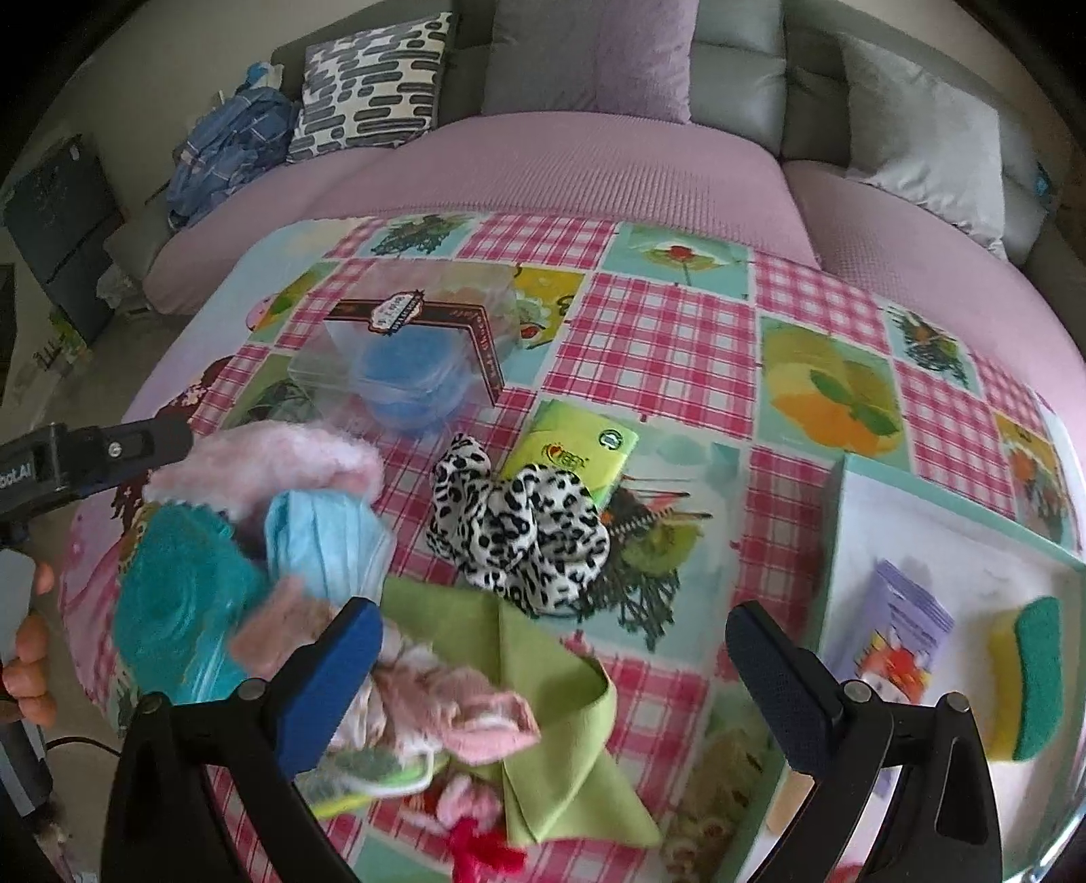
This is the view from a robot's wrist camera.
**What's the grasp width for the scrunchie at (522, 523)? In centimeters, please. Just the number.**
5.2

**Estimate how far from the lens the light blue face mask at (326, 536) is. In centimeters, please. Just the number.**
14.3

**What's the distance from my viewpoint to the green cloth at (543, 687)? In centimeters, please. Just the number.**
14.9

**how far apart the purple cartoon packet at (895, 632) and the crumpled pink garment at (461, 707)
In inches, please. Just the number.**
7.5

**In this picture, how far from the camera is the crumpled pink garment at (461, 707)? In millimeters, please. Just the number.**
123

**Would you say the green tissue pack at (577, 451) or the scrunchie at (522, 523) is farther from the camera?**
green tissue pack

